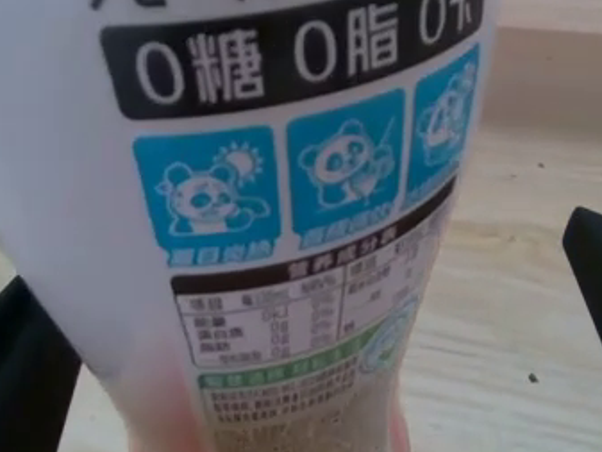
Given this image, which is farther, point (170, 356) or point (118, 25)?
point (170, 356)

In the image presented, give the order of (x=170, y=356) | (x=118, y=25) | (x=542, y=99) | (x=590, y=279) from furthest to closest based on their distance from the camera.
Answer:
(x=542, y=99), (x=590, y=279), (x=170, y=356), (x=118, y=25)

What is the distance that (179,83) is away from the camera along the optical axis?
0.141 ft

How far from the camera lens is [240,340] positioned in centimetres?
6.1

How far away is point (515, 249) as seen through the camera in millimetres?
248

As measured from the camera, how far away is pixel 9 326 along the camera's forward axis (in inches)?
3.50

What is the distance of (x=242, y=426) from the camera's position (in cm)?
7.3

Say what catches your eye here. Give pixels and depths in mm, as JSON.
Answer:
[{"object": "bottle", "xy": [265, 200], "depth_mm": 50}]

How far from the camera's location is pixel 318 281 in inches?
2.28

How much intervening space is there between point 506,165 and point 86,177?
0.272 metres

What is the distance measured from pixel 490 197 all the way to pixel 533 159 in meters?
0.039

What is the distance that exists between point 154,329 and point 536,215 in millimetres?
236

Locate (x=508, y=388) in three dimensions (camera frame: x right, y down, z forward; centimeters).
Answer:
(7.1, 5.5, 19.7)

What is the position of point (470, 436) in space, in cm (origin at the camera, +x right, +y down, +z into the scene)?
(5.4, 6.8, 18.5)

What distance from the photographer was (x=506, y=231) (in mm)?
256

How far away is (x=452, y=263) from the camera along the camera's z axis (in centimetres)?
24.4

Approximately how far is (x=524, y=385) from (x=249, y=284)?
17.1 cm

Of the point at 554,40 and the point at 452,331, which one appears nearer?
the point at 452,331
